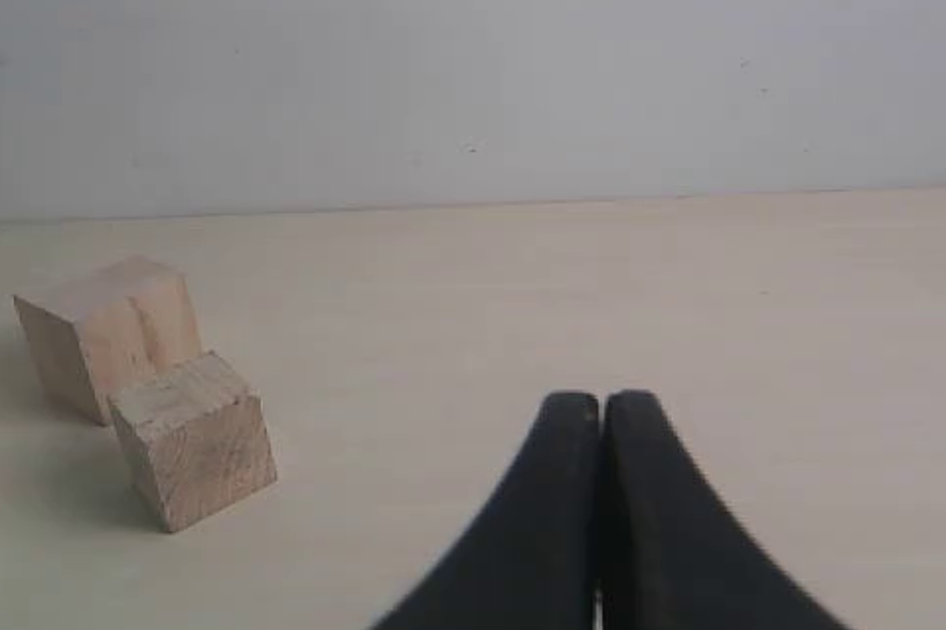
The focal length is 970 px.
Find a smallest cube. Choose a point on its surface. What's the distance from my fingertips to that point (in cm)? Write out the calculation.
Where the fingertips would meet: at (591, 450), depth ≈ 12.0 cm
Smallest cube: at (192, 433), depth ≈ 41.5 cm
Forward = object depth − fingertip depth = 41.5 − 12.0 = 29.5 cm
Right of the fingertips ≈ -17.0 cm
Down from the fingertips ≈ 7.0 cm
Total distance = √(forward² + right² + down²) = √(29.5² + (-17.0)² + 7.0²) = 34.8 cm
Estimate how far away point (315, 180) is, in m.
0.71
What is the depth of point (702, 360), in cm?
52.2
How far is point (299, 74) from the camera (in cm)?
67.7
